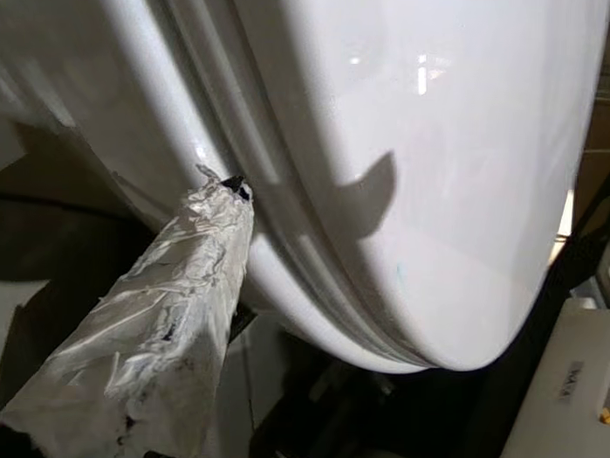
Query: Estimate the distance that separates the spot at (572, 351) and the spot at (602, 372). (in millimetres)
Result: 27 millimetres.
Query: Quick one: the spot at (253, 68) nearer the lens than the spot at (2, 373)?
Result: Yes.
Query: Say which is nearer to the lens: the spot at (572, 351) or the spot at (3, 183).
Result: The spot at (572, 351).
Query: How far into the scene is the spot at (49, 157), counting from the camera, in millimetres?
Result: 574 millimetres.
